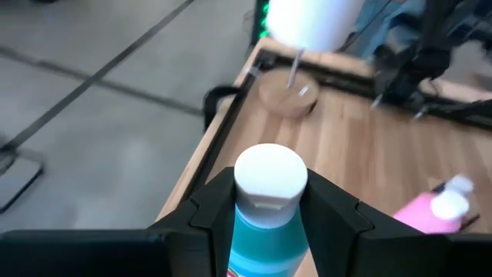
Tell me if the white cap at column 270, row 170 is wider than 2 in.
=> no
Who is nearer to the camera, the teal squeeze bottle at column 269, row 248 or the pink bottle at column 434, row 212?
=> teal squeeze bottle
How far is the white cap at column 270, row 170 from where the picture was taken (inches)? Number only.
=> 3.7
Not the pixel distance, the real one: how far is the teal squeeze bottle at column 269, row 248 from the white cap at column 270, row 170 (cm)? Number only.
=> 3.3
